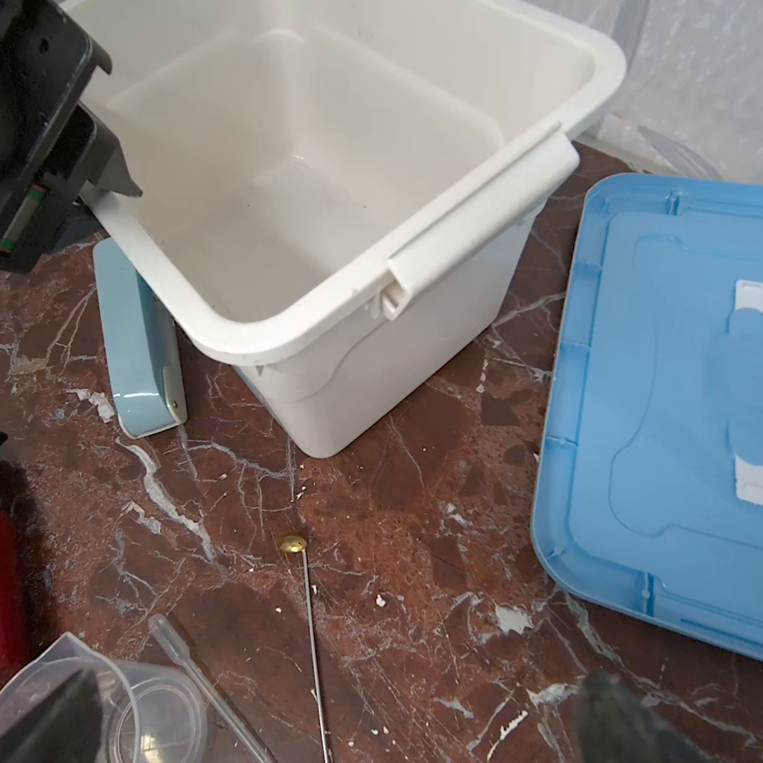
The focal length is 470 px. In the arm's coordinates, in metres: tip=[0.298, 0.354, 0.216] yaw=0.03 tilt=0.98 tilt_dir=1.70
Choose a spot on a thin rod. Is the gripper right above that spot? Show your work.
Thin rod: at (314, 653)
Going straight down, the gripper lands at: (380, 699)
Error right in the picture ≈ -0.037 m
Error up in the picture ≈ 0.023 m
Picture right, in the arm's axes = (cos(yaw), sin(yaw)) = (cos(0.03), sin(0.03)) = (1.000, 0.030)
Picture up, in the arm's axes = (-sin(yaw), cos(yaw)) = (-0.030, 1.000)
Move = error right · picture right + error up · picture up = -0.037 · (1.000, 0.030) + 0.023 · (-0.030, 1.000) = (-0.038, 0.022) m
Target = tip + move = (0.298, 0.354) + (-0.038, 0.022) = (0.260, 0.376) m
Distance to move = √((-0.038)² + 0.022²) = 0.044 m
Lined up (within 0.02 m)? 0.044 ≥ 0.02, so no
